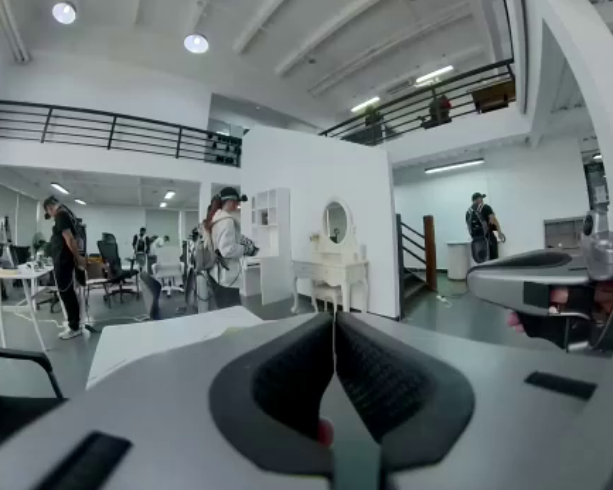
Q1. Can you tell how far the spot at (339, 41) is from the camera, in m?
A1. 4.538 meters

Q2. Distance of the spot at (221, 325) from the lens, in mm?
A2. 990 millimeters

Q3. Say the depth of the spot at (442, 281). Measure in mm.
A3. 3971 millimeters

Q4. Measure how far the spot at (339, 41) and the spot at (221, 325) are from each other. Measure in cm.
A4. 732.3 centimeters

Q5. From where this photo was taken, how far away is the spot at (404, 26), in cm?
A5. 364.7 centimeters

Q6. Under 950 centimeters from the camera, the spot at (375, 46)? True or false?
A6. true

